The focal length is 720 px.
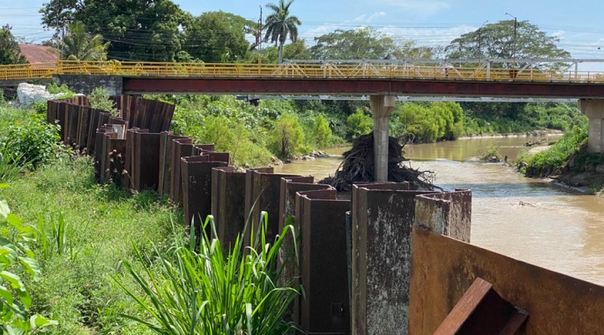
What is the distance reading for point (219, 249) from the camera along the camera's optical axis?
473cm

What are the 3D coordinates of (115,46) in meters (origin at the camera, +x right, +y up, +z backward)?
(-16.79, 10.90, -64.62)

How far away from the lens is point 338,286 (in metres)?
5.21

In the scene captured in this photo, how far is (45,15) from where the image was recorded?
218 feet

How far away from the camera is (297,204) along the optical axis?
5.37 m

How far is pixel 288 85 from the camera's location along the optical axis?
37125 millimetres

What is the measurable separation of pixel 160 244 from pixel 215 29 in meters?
64.2

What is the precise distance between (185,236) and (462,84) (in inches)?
1297

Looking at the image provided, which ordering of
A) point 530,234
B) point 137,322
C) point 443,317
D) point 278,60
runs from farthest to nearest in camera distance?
point 278,60, point 530,234, point 137,322, point 443,317

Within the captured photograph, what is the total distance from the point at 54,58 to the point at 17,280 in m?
70.1

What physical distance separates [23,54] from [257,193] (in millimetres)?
61008

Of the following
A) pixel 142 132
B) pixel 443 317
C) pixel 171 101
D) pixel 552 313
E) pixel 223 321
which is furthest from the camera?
pixel 171 101

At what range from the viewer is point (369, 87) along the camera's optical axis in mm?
37562

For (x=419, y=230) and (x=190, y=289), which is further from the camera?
(x=190, y=289)

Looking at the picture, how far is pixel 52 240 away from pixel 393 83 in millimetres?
32246

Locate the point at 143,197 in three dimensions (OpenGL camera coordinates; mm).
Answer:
(-2213, -417, -10055)

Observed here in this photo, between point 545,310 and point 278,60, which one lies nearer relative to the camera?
point 545,310

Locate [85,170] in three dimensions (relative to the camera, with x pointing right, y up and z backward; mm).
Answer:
(-3535, -48, -11758)

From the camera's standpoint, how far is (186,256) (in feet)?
16.0

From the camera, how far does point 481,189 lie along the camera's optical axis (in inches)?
1454

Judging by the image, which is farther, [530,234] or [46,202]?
[530,234]

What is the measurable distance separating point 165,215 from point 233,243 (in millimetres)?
1955

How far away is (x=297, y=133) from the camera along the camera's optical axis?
4938 cm
